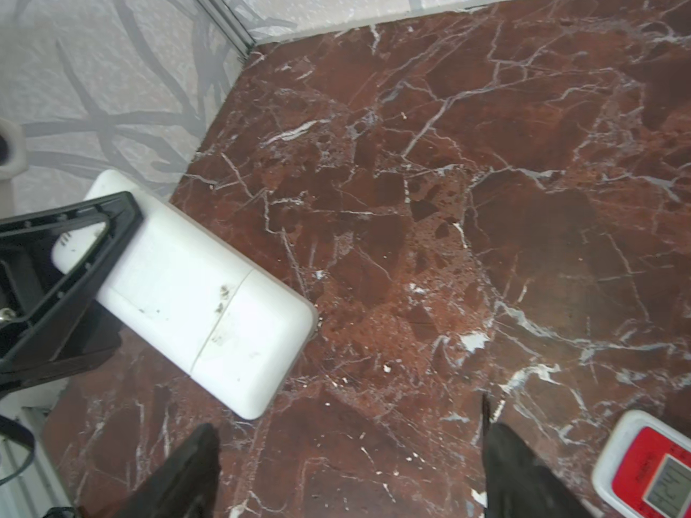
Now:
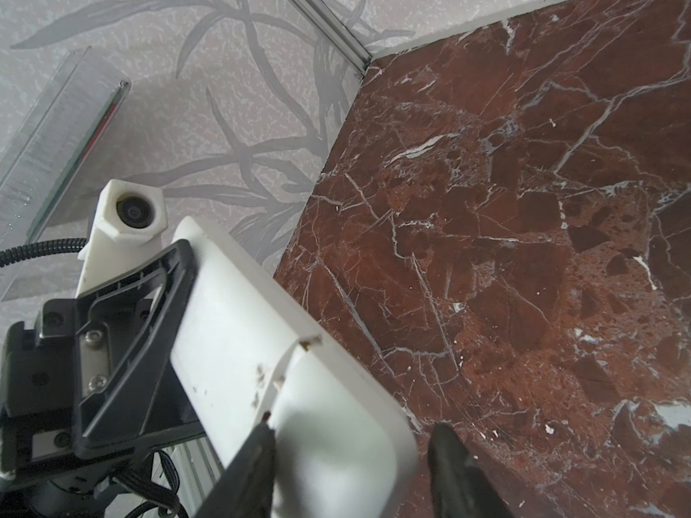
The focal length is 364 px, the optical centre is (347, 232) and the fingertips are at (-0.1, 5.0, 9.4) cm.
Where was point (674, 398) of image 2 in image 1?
[472, 329]
